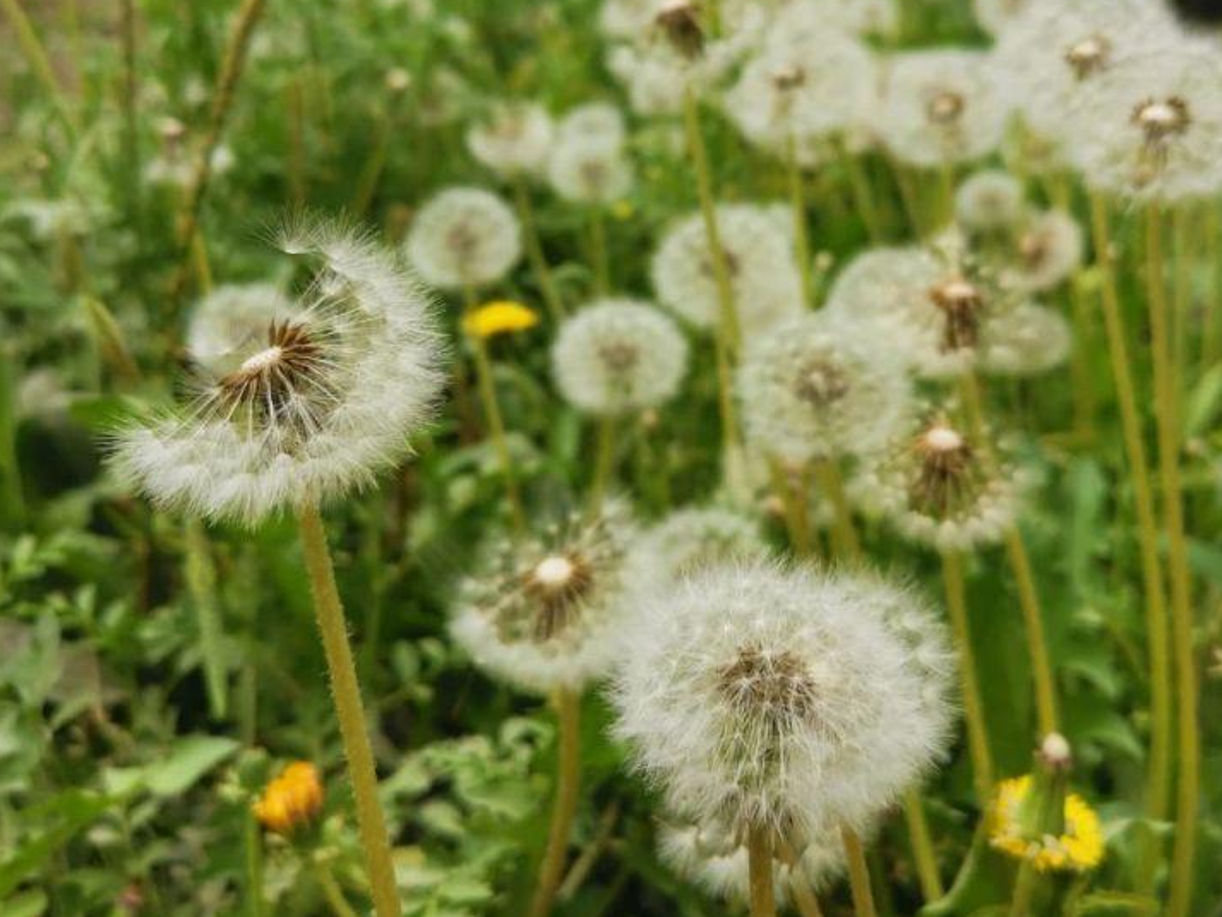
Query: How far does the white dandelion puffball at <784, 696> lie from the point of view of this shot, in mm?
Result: 232
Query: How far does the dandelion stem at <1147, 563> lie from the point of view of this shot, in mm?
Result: 311
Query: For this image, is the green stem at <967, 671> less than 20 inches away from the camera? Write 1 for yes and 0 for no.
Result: 1
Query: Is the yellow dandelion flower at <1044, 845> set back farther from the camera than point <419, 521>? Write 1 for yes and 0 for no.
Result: 0
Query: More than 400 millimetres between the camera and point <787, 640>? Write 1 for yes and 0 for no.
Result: 0
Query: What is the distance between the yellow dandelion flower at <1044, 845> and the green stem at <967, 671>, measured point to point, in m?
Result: 0.044
